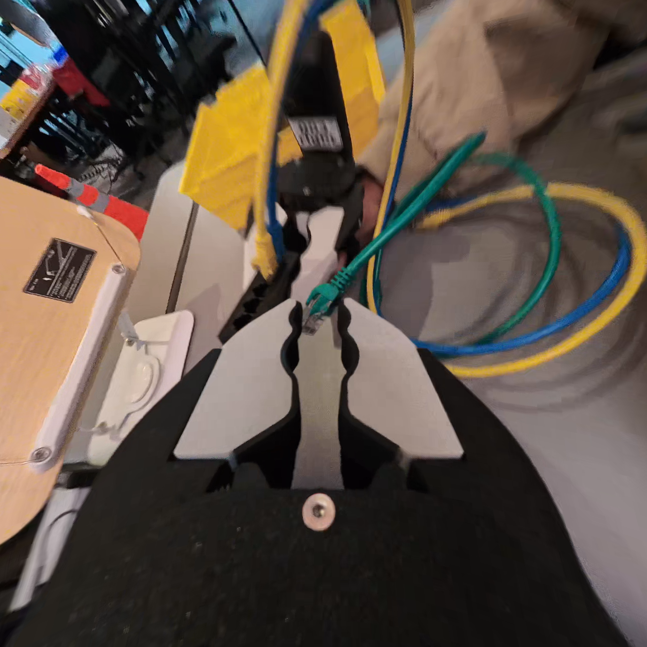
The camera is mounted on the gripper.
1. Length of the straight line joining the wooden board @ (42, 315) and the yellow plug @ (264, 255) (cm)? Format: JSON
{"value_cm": 27.5}
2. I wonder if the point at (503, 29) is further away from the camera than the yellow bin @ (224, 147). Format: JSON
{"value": false}
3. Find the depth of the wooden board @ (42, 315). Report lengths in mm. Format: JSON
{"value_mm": 276}
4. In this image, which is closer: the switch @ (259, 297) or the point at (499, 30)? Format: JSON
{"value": "switch @ (259, 297)"}
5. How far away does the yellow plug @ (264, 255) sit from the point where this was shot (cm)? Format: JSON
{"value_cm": 16.6}
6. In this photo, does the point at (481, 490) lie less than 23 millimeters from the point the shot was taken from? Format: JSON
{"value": false}
